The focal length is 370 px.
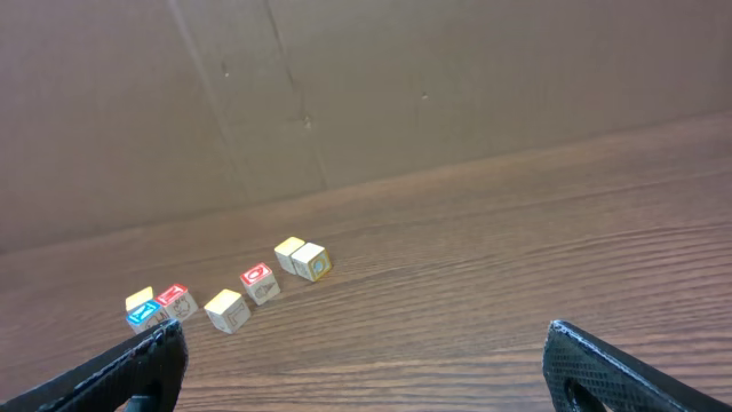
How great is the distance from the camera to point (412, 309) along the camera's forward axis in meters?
0.35

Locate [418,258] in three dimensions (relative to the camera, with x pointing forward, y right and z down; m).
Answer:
(0.420, 0.062, 0.061)

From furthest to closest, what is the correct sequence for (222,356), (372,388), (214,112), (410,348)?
(214,112), (222,356), (410,348), (372,388)

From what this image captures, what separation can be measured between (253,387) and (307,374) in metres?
0.05

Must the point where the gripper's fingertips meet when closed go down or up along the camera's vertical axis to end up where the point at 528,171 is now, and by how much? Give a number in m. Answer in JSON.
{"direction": "up", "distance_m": 0.083}

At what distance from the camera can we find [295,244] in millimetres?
456

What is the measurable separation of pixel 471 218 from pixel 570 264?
134 mm

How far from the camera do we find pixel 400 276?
40.0 cm

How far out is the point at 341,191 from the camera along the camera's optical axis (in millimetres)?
637

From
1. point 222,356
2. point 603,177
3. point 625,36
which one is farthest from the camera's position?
point 625,36

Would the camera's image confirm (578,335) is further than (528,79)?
No

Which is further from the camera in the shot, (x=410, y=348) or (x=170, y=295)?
(x=170, y=295)

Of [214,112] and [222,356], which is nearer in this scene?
[222,356]

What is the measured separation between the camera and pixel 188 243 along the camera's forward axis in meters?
0.61

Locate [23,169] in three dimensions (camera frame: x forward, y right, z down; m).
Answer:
(0.721, -0.666, -0.067)

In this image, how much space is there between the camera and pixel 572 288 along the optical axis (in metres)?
0.32

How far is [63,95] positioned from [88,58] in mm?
93

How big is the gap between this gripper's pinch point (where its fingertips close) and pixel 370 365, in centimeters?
23.7

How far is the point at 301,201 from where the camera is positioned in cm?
64.0

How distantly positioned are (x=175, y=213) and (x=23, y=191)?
0.33m

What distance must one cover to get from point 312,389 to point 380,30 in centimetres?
47.2

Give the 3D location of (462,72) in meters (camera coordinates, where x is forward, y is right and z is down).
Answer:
(0.551, 0.149, -0.196)

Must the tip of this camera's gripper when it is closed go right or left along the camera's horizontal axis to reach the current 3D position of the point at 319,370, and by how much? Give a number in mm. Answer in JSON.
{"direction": "left", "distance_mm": 37}

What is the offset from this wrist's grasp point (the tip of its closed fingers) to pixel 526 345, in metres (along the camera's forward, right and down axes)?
(0.193, 0.128, 0.075)

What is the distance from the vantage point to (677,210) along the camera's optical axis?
37.8 centimetres

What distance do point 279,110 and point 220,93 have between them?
10.0 cm

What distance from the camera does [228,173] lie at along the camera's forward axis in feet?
2.18
